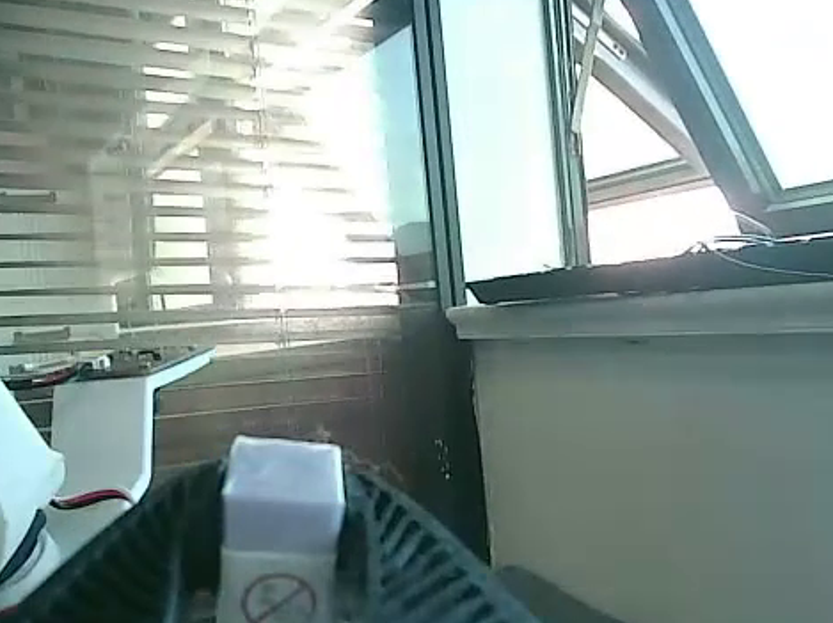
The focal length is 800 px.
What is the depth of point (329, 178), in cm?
78.3
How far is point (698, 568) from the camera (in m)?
0.587
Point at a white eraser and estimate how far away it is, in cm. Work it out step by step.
Position in the image: (281, 572)
Edge pixels: (216, 596), (332, 602)
Span in the image = √((332 − 216)² + (602 − 596)²) = 116 px
Physical span ≈ 1.6 cm
Distance from the camera = focal length × physical span ÷ span in the image = 800 × 1.6 ÷ 116 = 11.0 cm
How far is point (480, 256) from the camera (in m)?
0.830
